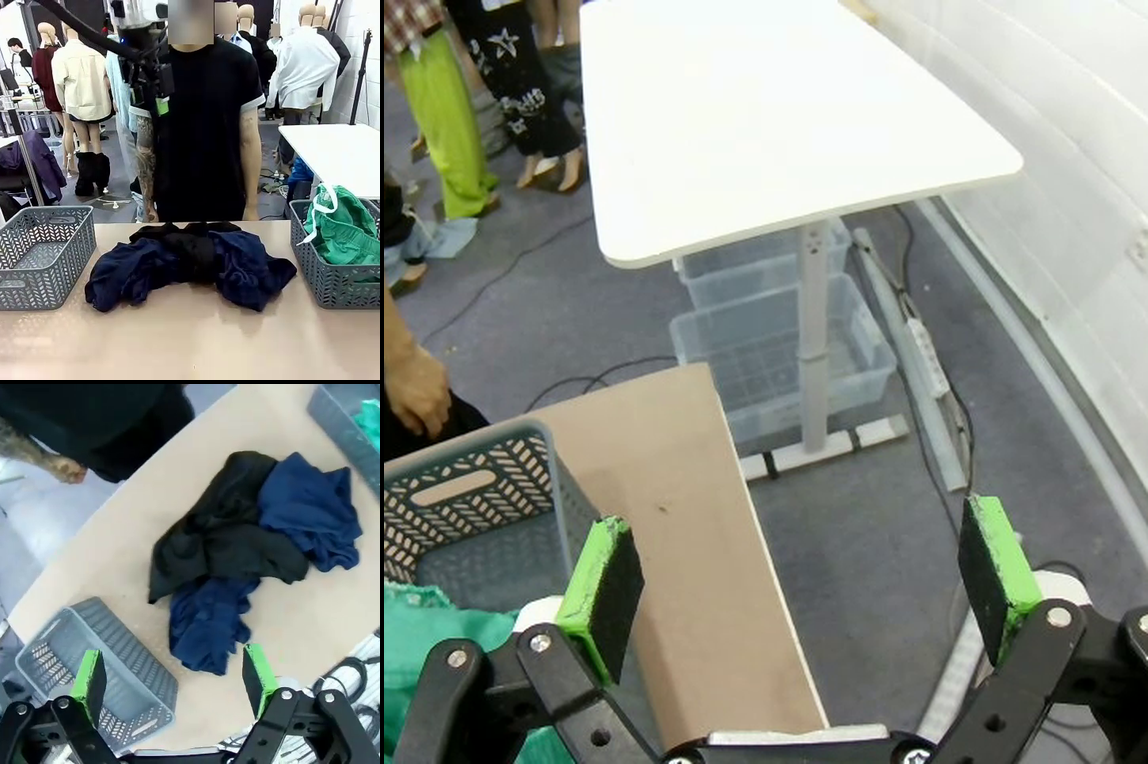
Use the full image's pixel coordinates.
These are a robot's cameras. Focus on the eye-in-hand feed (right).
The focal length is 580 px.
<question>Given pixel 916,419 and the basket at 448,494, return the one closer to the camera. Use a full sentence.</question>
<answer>Comparing pixel 916,419 and the basket at 448,494, the smaller distance from the camera belongs to the basket at 448,494.</answer>
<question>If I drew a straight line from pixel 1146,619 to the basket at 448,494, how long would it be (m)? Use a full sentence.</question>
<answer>Taking depth into account, pixel 1146,619 and the basket at 448,494 are 0.48 meters apart.</answer>
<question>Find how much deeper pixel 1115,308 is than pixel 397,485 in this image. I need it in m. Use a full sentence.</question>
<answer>The depth of pixel 1115,308 exceeds that of pixel 397,485 by 0.83 meters.</answer>
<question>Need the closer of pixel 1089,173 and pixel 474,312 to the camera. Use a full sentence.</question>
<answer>Of pixel 1089,173 and pixel 474,312, the shallower in depth is pixel 1089,173.</answer>
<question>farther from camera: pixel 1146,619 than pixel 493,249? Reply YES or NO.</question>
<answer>NO</answer>
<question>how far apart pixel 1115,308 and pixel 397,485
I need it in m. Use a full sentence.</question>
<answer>The direct distance between pixel 1115,308 and pixel 397,485 works out to 1.43 meters.</answer>
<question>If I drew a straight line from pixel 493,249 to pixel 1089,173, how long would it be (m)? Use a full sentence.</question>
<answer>As the crow flies, pixel 493,249 to pixel 1089,173 is 2.10 meters.</answer>
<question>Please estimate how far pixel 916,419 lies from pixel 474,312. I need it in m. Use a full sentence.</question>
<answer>The real-world distance between pixel 916,419 and pixel 474,312 is approximately 1.57 meters.</answer>
